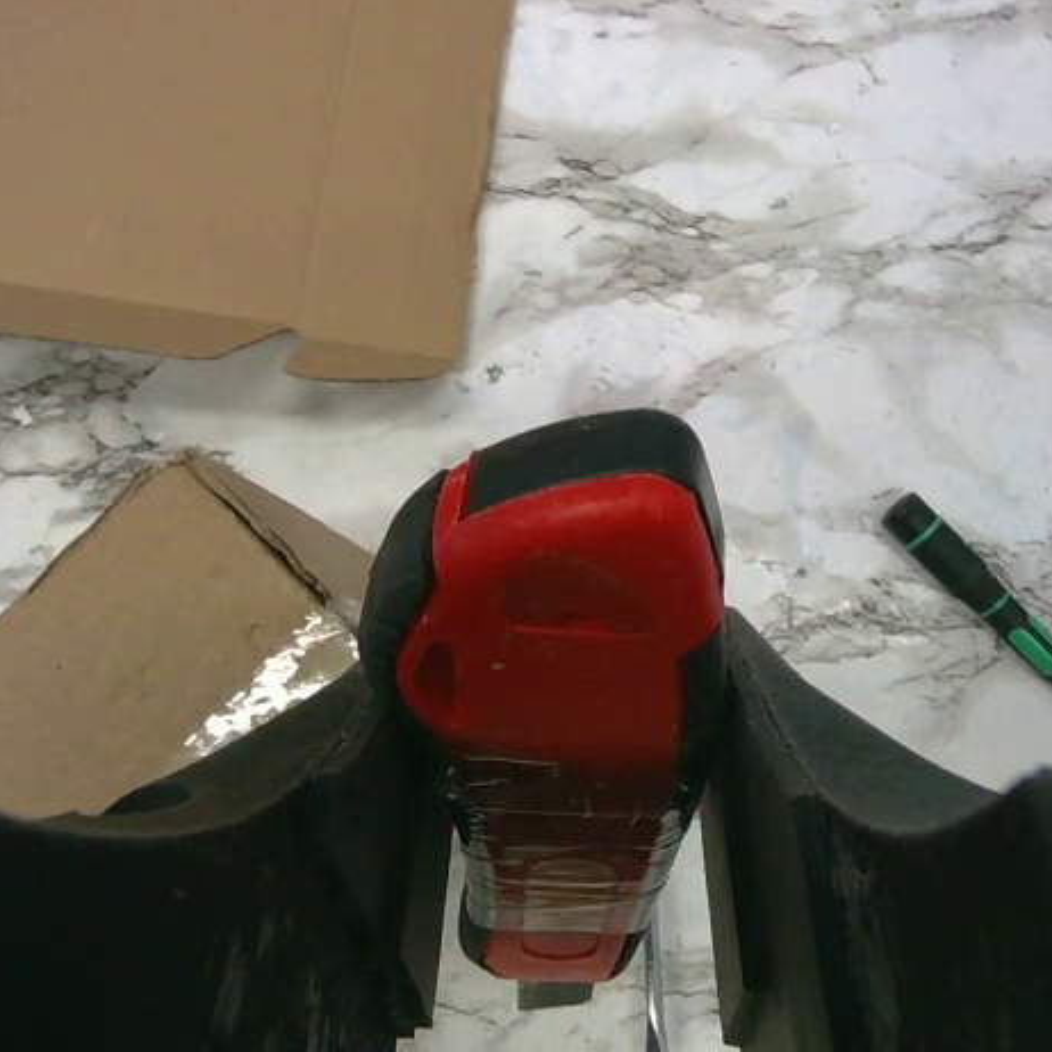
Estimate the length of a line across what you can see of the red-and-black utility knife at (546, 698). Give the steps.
Physical size ≈ 3.3 cm
Endpoints: (406, 703), (722, 693)
Size in the image = √((722 - 406)² + (703 - 693)²) = 316 px
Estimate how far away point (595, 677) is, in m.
0.09
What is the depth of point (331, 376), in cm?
32.2
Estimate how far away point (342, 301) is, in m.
0.33
